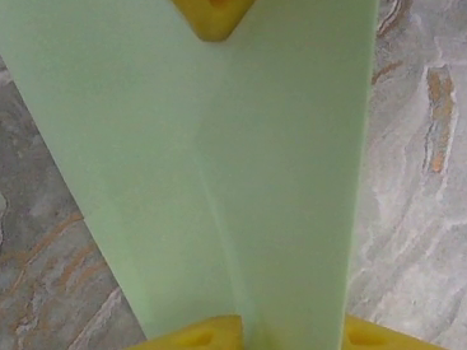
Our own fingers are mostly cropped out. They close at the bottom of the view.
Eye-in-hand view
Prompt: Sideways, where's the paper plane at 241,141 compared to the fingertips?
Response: left by 0.7 centimetres

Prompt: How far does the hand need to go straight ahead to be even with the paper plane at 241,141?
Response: 1.6 centimetres

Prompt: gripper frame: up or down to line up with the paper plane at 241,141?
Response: up

